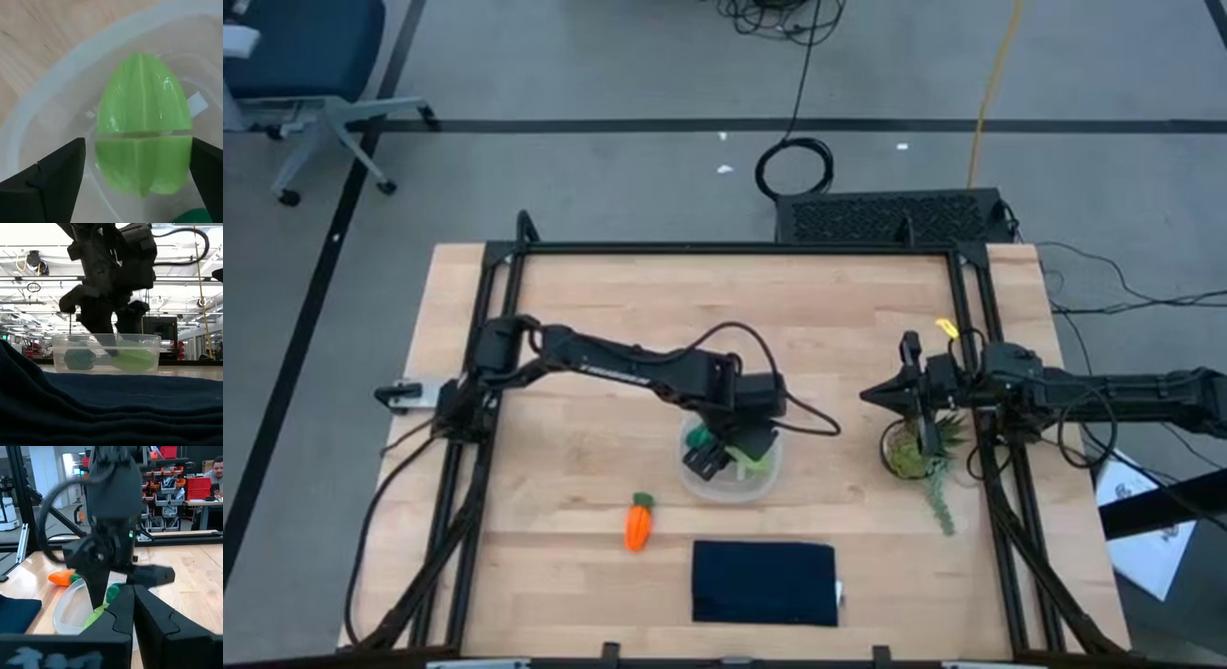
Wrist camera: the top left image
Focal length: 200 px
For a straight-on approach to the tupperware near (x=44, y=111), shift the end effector 2.6 in to the left and 0.3 in up.
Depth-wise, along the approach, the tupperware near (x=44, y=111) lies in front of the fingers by 1.6 in.
